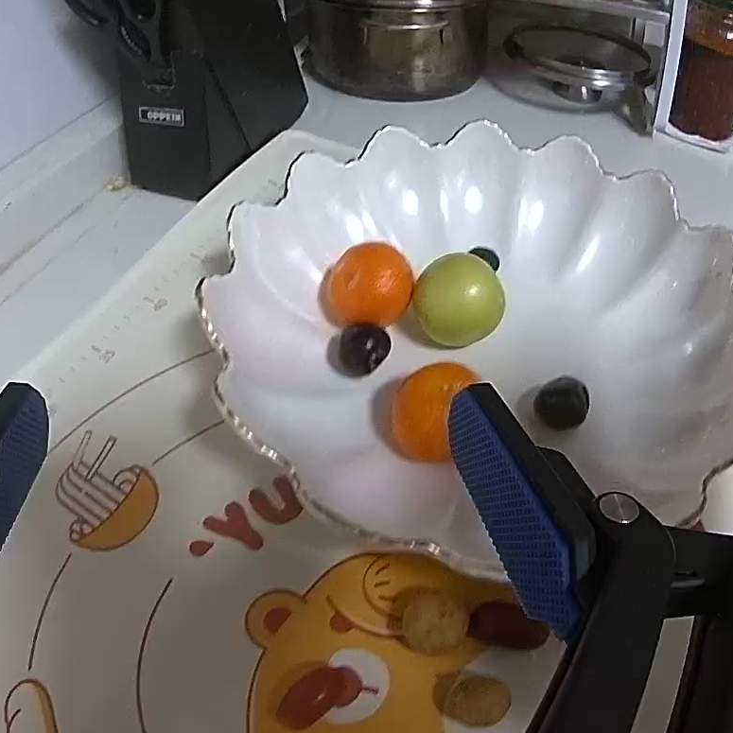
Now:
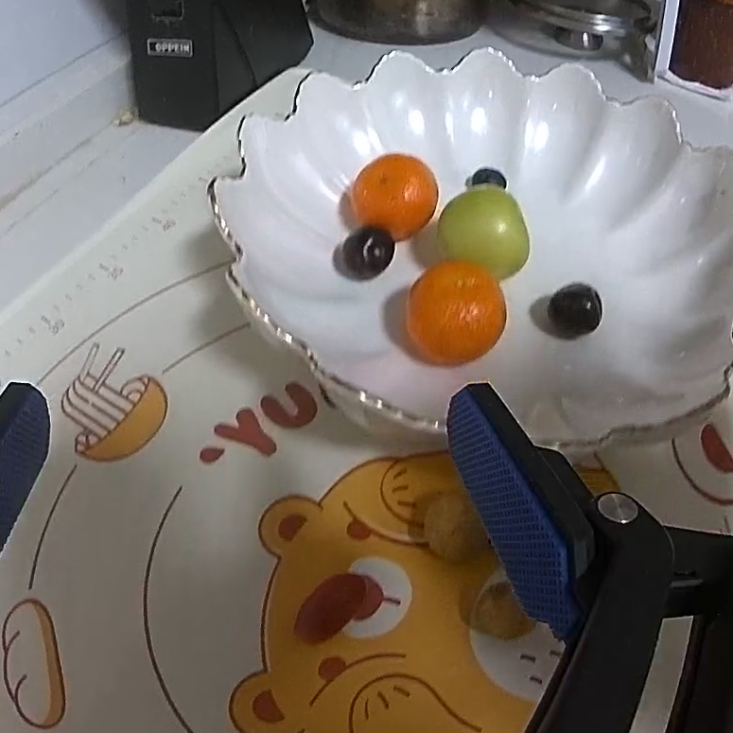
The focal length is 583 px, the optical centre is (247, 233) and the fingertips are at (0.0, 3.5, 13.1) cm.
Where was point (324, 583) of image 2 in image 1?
[307, 674]
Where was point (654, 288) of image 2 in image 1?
[641, 376]
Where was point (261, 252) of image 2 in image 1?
[250, 349]
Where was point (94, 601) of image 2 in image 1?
[90, 682]
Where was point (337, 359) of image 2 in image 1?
[322, 460]
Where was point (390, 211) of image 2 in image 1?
[371, 308]
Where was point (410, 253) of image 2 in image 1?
[398, 333]
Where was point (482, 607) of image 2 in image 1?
[455, 698]
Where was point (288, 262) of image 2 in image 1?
[278, 356]
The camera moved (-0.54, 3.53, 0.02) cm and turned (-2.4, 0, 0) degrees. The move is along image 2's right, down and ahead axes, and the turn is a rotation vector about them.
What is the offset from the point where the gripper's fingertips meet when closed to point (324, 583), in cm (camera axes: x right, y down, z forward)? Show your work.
Same point in image 1: (307, 674)
Lens distortion: too large to triangulate
Estimated depth ≈ 18.8 cm
Right of the camera ≈ 2.9 cm
Down from the camera ≈ 13.1 cm
Offset = (right, down, depth) - fingertips = (2.9, 13.1, 18.8) - (0.0, 3.5, 13.1) = (2.9, 9.6, 5.7) cm
Between the fingers? no
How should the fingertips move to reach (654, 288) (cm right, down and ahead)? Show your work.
Same point in image 1: (641, 376)
Lens distortion: too large to triangulate
Estimated depth ≈ 25.4 cm
Right of the camera ≈ 21.6 cm
Down from the camera ≈ 3.0 cm
Offset = (right, down, depth) - fingertips = (21.6, 3.0, 25.4) - (0.0, 3.5, 13.1) = (21.6, -0.5, 12.3) cm
Between the fingers? no
